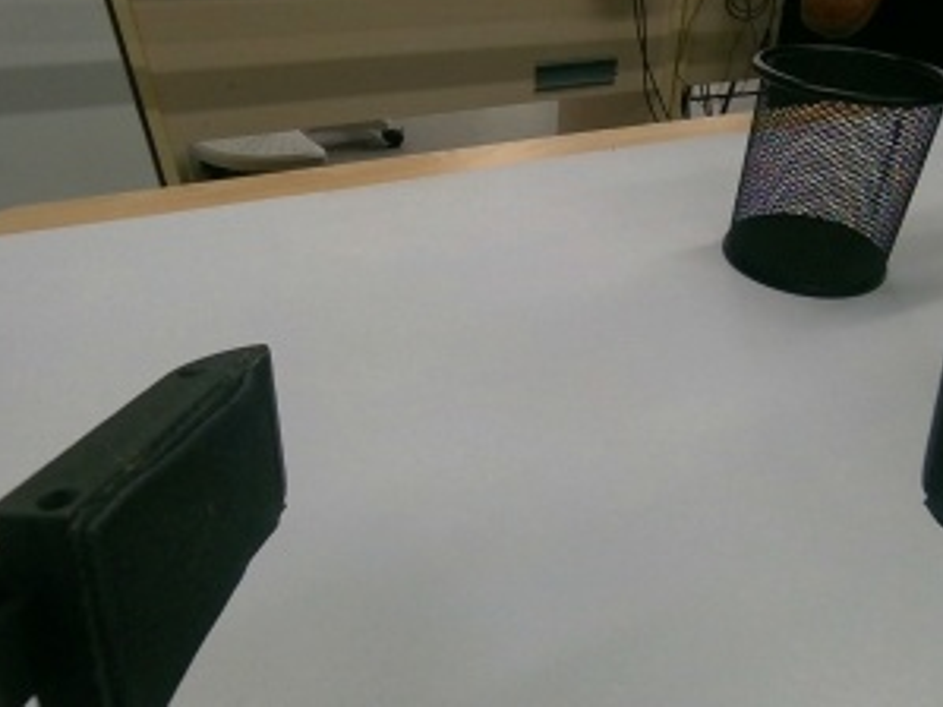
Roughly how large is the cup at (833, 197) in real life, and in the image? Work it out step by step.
True span ≈ 12.3 cm
Endpoints: (817, 294), (859, 48)
Span in pixels = √((859 − 817)² + (294 − 48)²) = 250 px
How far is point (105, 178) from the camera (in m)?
1.25
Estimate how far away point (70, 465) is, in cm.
6.1
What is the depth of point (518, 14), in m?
1.45
